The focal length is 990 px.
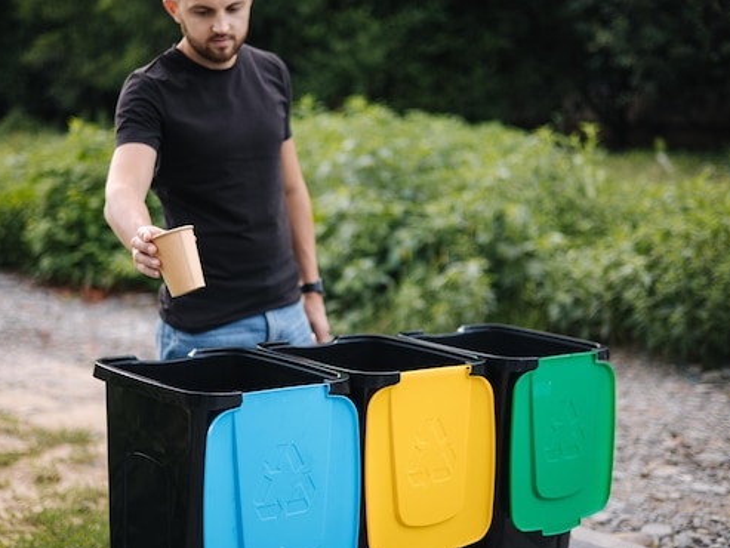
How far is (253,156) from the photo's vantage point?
2772 mm

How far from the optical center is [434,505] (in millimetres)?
2356

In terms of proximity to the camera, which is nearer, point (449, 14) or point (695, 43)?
point (695, 43)

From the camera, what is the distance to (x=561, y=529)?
2631 millimetres

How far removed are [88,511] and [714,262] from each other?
3490mm

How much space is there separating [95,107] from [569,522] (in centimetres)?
2192

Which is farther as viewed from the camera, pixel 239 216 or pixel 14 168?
pixel 14 168

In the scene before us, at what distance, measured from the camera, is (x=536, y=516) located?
2.58 metres

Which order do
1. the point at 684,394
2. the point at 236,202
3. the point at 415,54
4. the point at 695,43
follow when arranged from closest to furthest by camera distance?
the point at 236,202 < the point at 684,394 < the point at 695,43 < the point at 415,54

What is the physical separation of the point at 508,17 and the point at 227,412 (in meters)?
18.1

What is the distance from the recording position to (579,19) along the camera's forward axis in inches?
735

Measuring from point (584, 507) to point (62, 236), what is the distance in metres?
6.10

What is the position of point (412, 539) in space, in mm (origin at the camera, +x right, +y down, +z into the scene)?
(112, 628, 2354)

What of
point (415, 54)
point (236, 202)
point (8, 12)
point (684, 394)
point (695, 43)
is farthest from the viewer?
point (8, 12)

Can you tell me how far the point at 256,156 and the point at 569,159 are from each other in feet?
16.6

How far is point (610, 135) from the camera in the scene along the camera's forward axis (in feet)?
60.5

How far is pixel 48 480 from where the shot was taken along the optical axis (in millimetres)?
3874

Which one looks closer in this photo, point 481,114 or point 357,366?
point 357,366

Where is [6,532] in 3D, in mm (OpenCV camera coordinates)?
(-1185, 854, 3257)

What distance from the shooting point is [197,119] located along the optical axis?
8.73 ft

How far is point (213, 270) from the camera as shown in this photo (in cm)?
277

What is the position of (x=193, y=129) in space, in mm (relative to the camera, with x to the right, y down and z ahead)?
(-461, -388, 2646)

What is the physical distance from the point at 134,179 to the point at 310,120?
6.79 m
